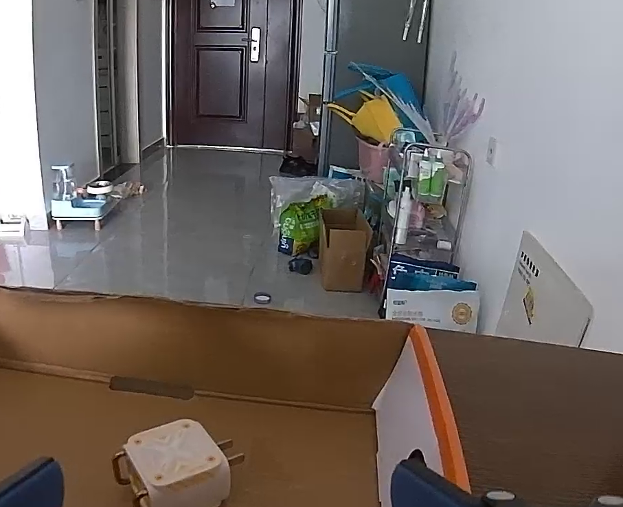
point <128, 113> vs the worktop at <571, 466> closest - the worktop at <571, 466>
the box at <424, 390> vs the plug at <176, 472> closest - the plug
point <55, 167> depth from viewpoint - 9 feet
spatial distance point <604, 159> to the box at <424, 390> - 3 feet
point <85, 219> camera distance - 9 feet
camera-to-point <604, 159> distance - 3 feet
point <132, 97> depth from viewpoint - 12 feet
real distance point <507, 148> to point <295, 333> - 5 feet
